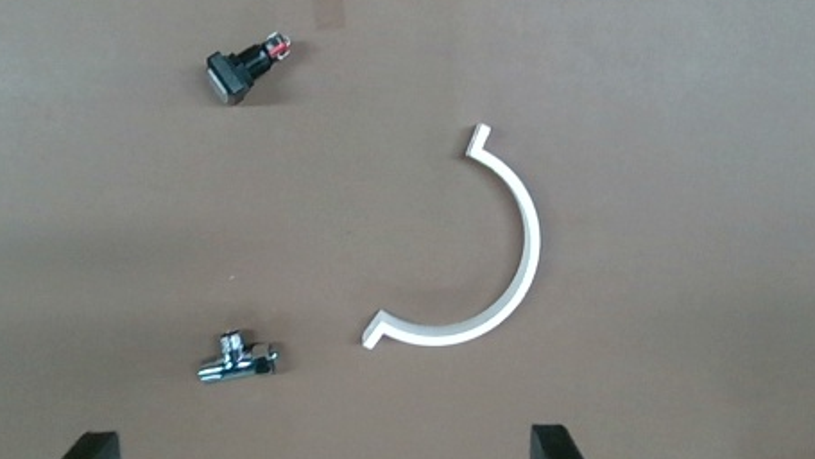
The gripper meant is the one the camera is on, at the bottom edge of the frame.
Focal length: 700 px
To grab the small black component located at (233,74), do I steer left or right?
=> Left, I think.
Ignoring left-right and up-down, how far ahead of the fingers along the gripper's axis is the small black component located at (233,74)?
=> 348 millimeters more.
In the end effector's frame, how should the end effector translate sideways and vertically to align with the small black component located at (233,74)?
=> It's 91 millimeters to the left and 110 millimeters up.
